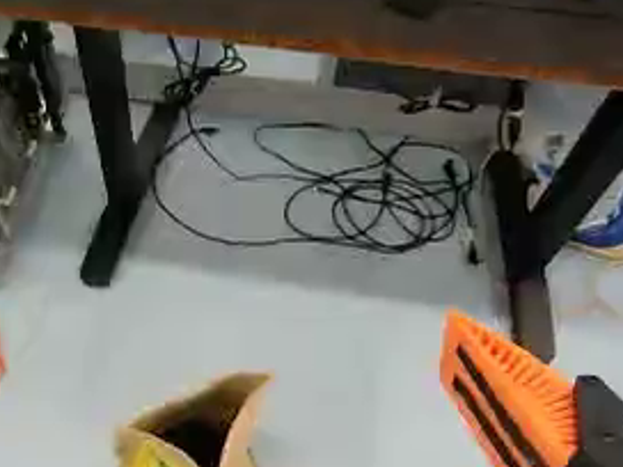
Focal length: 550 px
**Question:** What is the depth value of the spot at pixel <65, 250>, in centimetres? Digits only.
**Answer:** 113.1

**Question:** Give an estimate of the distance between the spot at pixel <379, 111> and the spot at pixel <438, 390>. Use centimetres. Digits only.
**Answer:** 72.4

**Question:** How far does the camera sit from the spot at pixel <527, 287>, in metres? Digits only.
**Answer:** 1.194

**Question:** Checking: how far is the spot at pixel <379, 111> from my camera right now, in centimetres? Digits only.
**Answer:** 146.0

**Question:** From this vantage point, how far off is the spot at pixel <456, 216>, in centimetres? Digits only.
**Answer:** 134.8

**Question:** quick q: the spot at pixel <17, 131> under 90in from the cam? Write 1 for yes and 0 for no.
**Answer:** 1

